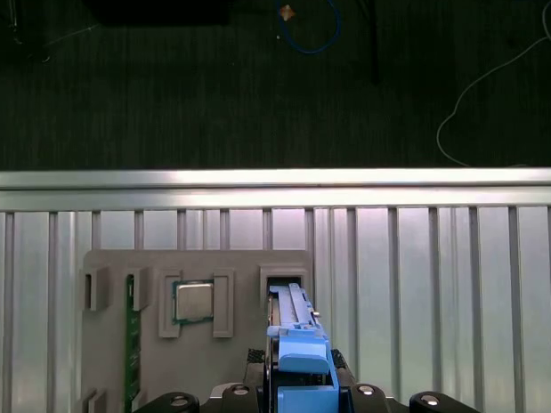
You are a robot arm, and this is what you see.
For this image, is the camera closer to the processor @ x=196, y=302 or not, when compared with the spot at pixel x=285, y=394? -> no
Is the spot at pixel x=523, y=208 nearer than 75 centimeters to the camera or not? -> yes
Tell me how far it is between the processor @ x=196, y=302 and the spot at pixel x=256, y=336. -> About 63 millimeters, straight-line.
